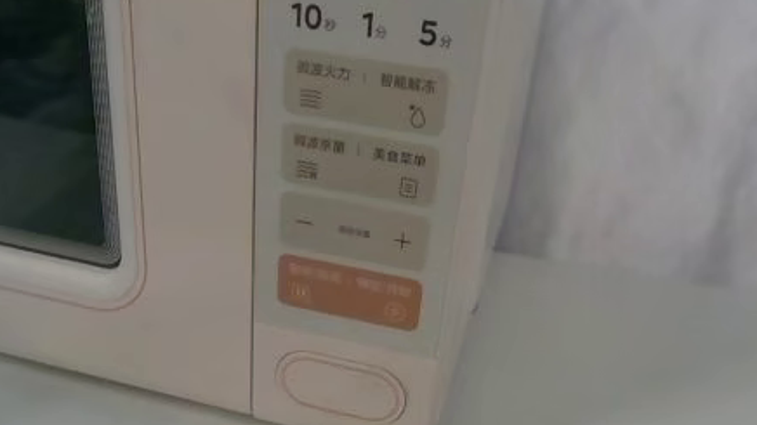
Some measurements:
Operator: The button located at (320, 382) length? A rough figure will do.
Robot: 58mm.
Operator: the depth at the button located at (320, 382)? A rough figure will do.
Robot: 293mm.
